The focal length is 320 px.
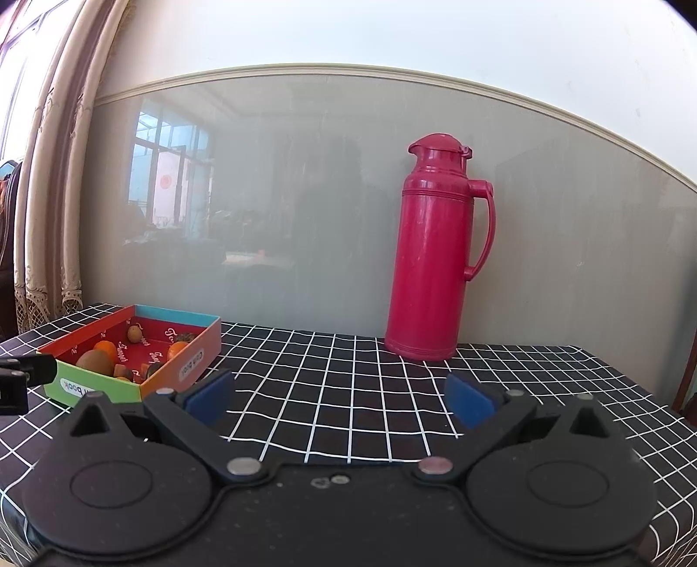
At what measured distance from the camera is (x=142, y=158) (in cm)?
60.6

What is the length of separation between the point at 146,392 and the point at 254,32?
761 mm

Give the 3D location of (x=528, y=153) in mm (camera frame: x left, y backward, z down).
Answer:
(-401, -563, -307)

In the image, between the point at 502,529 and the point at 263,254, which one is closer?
the point at 502,529

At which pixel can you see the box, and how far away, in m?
(131, 356), 0.400 m

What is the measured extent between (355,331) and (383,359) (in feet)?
0.461

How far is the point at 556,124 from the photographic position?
0.542 m

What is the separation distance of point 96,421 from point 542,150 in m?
0.791

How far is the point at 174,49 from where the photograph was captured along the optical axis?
554 millimetres

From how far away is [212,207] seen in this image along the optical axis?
0.622m

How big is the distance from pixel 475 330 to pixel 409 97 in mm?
502

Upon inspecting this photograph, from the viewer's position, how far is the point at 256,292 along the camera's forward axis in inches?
25.54

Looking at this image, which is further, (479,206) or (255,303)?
(255,303)

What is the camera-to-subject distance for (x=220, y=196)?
2.025 ft

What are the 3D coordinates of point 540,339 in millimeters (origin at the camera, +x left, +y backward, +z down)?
(-451, -631, 98)

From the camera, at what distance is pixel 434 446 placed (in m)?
0.295

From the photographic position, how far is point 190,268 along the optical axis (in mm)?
647

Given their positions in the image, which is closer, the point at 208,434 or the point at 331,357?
the point at 208,434
